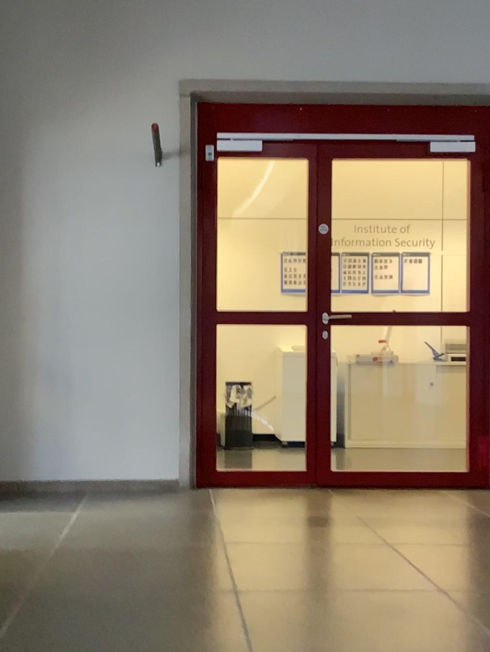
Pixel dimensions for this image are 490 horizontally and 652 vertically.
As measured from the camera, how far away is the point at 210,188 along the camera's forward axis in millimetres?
4837

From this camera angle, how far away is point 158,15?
4.91 m

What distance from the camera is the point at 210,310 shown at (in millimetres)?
4812

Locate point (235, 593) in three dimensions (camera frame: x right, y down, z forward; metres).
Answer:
(-0.03, 0.91, 2.62)

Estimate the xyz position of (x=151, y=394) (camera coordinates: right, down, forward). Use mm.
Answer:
(-568, 418, 4696)

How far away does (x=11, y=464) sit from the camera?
4617 millimetres

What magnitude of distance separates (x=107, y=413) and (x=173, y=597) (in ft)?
7.25

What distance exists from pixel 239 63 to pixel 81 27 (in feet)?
3.29

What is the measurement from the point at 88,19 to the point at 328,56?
59.1 inches

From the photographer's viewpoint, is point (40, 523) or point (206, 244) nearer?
point (40, 523)

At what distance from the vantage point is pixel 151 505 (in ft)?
13.9

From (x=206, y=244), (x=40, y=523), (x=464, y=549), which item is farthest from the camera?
(x=206, y=244)

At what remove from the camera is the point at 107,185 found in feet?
15.5

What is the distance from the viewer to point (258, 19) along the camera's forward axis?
498 centimetres

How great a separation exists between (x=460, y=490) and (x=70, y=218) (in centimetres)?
285

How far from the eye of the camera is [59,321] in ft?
15.3

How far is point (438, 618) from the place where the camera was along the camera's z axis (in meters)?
2.41

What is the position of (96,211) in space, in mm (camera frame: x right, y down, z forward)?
(-901, -697, 4704)

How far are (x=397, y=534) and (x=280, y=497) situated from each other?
1072 millimetres

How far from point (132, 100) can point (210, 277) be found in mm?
1175

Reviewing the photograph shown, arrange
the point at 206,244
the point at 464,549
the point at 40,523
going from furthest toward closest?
the point at 206,244 → the point at 40,523 → the point at 464,549

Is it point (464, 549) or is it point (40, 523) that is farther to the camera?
point (40, 523)
